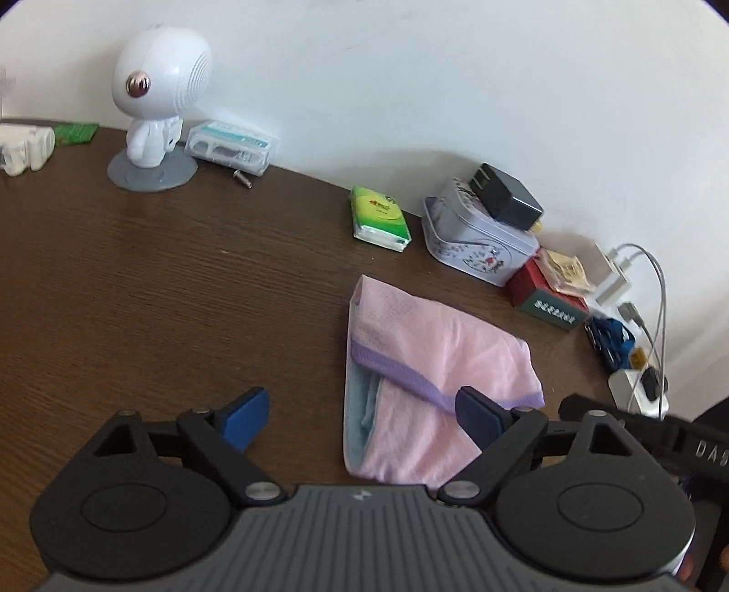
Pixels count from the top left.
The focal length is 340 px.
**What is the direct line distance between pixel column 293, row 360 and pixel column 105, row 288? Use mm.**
127 millimeters.

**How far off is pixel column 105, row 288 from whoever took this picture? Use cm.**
16.3 centimeters.

